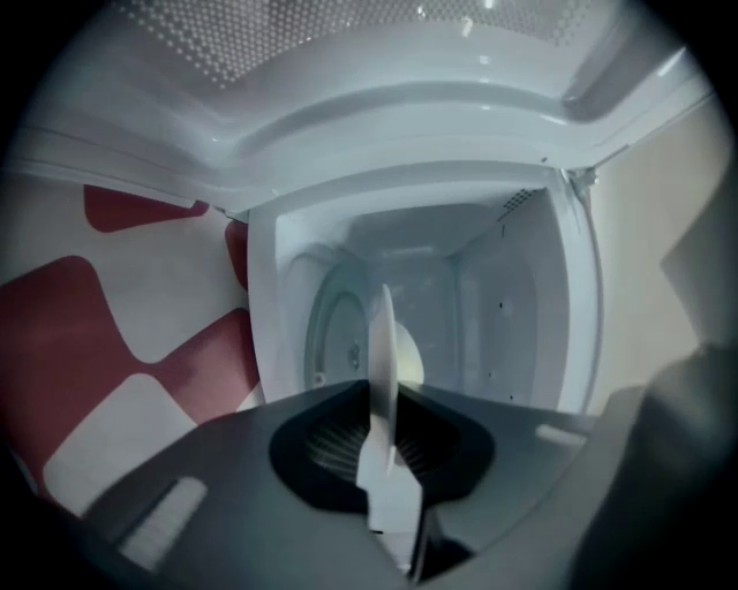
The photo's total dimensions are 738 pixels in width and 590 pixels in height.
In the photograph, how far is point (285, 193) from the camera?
0.266 feet

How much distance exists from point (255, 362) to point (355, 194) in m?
0.148

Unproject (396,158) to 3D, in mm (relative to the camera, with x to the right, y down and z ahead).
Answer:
(11, -61, 66)

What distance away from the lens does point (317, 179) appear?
0.075 metres

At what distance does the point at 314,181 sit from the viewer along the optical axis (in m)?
0.077

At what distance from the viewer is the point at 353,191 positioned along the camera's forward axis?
0.291 feet

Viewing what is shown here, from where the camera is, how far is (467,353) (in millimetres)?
291

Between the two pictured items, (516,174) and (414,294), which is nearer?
(516,174)

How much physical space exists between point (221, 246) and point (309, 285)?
75mm

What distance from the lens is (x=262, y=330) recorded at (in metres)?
0.108

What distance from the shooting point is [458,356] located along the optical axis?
32.1 centimetres

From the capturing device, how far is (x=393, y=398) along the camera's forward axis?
8.5 centimetres

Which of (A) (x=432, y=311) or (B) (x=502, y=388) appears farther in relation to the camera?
(A) (x=432, y=311)

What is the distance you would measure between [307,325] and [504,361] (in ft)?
0.778

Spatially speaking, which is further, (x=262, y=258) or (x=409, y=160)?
(x=262, y=258)

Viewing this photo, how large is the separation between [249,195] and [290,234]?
0.123ft

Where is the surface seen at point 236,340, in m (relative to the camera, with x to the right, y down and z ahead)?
(-0.103, 0.036, 0.112)

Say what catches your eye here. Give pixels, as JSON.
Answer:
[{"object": "white dish", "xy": [381, 340]}]
